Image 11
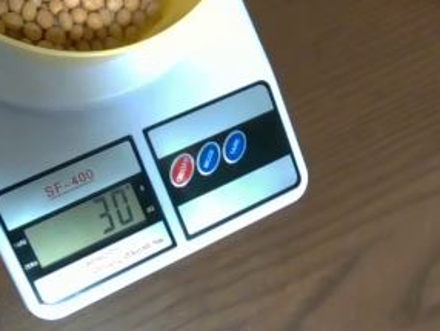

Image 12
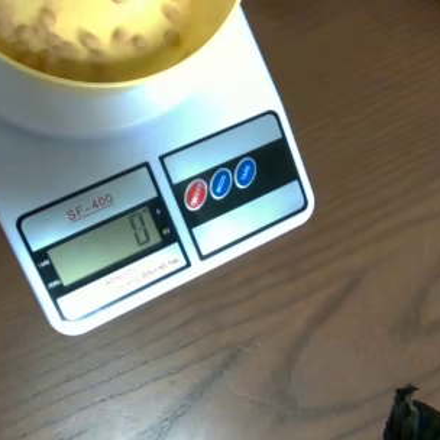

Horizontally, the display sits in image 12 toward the left.
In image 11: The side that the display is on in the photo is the left.
